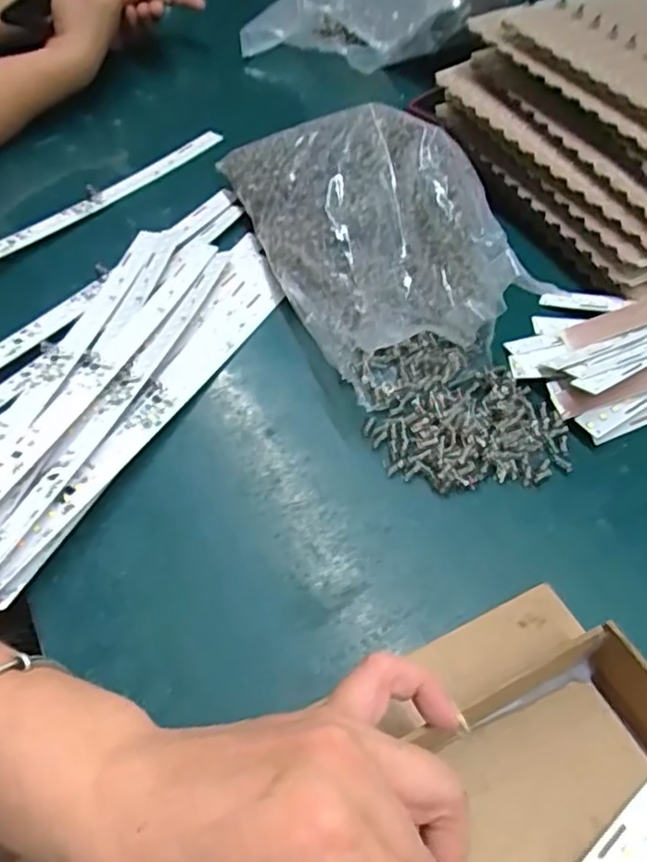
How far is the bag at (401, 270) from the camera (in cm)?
43.7
